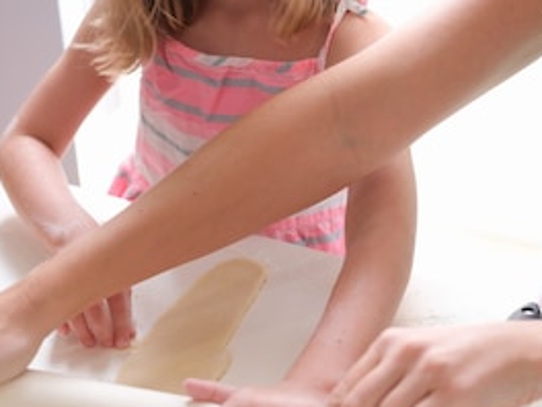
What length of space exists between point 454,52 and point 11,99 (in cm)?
95

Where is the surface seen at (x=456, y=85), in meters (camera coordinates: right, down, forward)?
(0.18, -0.11, 1.07)

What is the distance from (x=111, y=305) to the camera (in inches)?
41.6

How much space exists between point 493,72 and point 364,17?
0.94 ft

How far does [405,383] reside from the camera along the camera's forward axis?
85 cm

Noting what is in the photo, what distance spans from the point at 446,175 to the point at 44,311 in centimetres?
184

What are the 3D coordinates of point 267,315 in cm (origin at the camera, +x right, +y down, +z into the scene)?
(0, 10, 107)

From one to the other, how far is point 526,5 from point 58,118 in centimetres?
59

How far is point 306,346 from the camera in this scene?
3.24 feet

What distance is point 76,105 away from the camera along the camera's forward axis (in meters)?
1.38

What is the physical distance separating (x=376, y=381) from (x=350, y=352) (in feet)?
0.39

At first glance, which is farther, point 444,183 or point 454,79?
point 444,183

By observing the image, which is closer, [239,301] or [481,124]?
[239,301]

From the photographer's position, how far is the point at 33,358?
1017 mm

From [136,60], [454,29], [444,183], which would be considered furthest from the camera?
[444,183]

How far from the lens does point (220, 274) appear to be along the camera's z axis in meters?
1.12

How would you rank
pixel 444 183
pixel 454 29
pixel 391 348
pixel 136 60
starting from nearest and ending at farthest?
1. pixel 391 348
2. pixel 454 29
3. pixel 136 60
4. pixel 444 183

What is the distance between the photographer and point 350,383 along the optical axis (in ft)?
2.87

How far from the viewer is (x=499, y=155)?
276 centimetres

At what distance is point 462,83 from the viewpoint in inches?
42.2

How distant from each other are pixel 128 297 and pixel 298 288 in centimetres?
16

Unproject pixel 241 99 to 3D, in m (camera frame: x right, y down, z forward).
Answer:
(-0.04, -0.13, 1.39)

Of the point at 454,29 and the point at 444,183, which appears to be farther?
the point at 444,183
